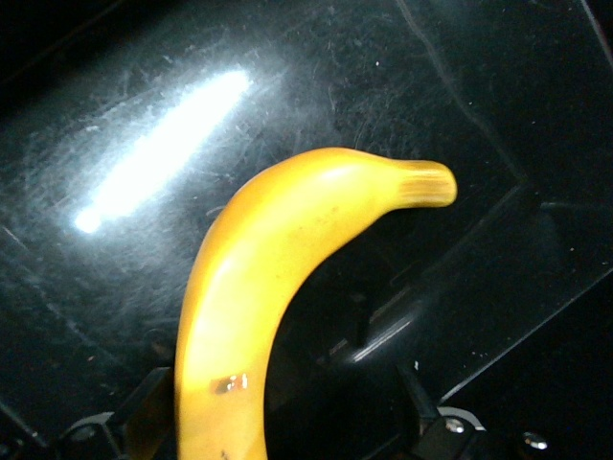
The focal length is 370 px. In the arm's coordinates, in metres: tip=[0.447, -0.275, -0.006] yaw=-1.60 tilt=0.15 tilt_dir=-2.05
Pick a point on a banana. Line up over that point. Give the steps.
Banana: pixel (259, 307)
Going straight down, the gripper lands at: (286, 373)
Error right in the image ≈ -0.010 m
Error up in the image ≈ 0.043 m
Image right, in the arm's axes = (cos(yaw), sin(yaw)) = (cos(-1.60), sin(-1.60)) = (-0.029, -1.000)
Image up, in the arm's axes = (-sin(yaw), cos(yaw)) = (1.000, -0.029)
Move = error right * image right + error up * image up = -0.010 * (-0.029, -1.000) + 0.043 * (1.000, -0.029) = (0.043, 0.009) m
New position = tip + move = (0.447, -0.275) + (0.043, 0.009) = (0.490, -0.266) m
Length of the move = sqrt(0.043^2 + 0.009^2) = 0.044 m
Lined up before the move (within 0.02 m)? 0.044 >= 0.02, so no
